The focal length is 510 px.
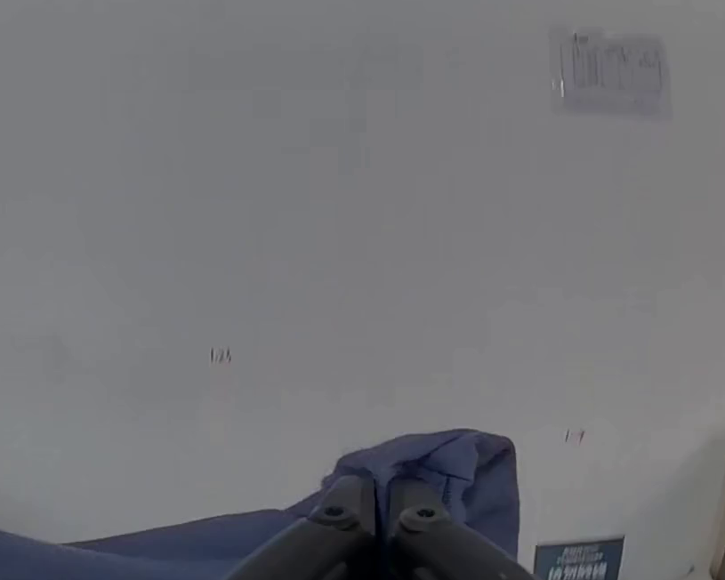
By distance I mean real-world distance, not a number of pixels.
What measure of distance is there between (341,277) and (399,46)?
1.323 feet

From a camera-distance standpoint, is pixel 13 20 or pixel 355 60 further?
pixel 13 20

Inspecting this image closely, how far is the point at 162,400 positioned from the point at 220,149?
1.514 feet

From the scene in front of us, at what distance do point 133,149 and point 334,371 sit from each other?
54.1 centimetres

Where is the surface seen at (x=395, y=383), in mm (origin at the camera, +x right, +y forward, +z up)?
(53, 827, -156)

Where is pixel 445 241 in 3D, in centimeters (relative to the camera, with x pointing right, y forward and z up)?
(13.3, 80.4, 7.8)

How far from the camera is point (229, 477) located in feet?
2.84

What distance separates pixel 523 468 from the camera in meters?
0.81

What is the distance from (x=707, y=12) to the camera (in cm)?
72.1

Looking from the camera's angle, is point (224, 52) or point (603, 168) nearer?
point (603, 168)

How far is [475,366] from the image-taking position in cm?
81.2

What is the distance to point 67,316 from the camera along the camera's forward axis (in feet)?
2.90

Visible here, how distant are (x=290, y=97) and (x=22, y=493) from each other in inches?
40.40

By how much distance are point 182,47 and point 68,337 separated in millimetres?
592

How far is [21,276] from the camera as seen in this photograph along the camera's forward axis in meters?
0.89

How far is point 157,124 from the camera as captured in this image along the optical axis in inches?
33.06

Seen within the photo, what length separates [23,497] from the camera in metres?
0.93

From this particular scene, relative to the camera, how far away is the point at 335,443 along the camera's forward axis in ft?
2.77

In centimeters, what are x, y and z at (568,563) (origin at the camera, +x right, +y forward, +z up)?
(37.9, 81.4, -52.2)

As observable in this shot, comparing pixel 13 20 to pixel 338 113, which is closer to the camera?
pixel 338 113

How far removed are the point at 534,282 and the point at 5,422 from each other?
3.666 feet
